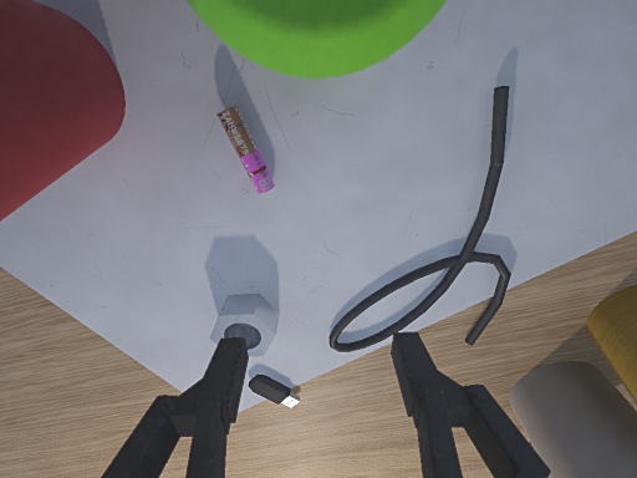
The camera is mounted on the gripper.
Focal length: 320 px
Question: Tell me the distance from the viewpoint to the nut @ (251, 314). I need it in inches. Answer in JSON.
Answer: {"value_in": 7.8}

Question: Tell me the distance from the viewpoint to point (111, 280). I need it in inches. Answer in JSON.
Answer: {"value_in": 8.3}

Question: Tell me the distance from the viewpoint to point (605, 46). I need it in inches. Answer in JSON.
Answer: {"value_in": 5.6}

